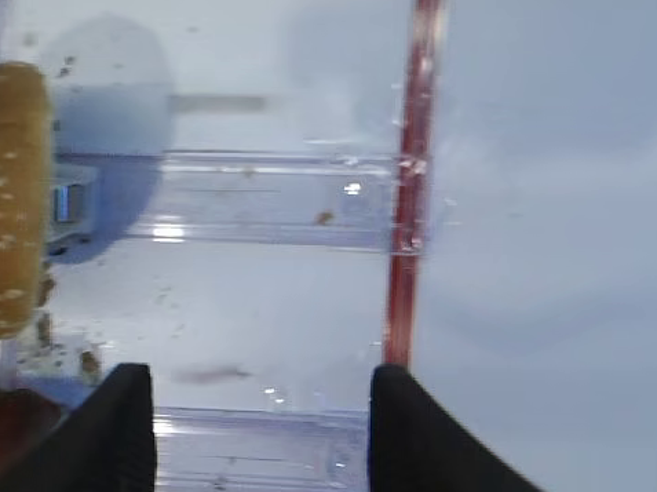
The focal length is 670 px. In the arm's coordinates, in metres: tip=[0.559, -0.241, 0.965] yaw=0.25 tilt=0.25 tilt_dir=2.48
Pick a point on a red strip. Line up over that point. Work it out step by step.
Red strip: pixel (429, 10)
Spot straight below the gripper: (318, 248)
Offset right in the image ≈ 0.038 m
Offset up in the image ≈ 0.089 m
Image right, in the arm's axes = (cos(yaw), sin(yaw)) = (cos(0.25), sin(0.25)) = (0.969, 0.247)
Image up, in the arm's axes = (-sin(yaw), cos(yaw)) = (-0.247, 0.969)
Move = offset right * image right + offset up * image up = 0.038 * (0.969, 0.247) + 0.089 * (-0.247, 0.969) = (0.015, 0.096) m
Target = tip + move = (0.559, -0.241) + (0.015, 0.096) = (0.574, -0.145) m
Distance to move = sqrt(0.015^2 + 0.096^2) = 0.097 m
Lined up before moving (within 0.02 m)? 0.097 >= 0.02, so no
